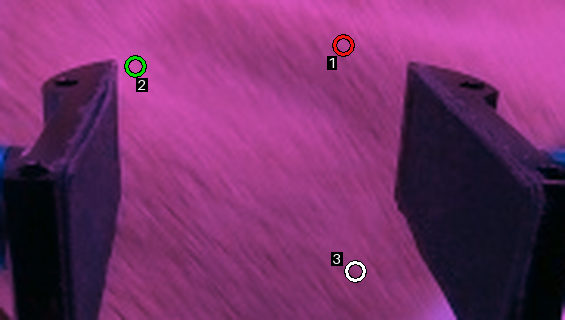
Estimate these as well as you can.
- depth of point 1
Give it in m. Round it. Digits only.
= 0.19
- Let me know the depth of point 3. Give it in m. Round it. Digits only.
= 0.17
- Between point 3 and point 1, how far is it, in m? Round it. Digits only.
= 0.06
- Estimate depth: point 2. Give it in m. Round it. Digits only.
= 0.18
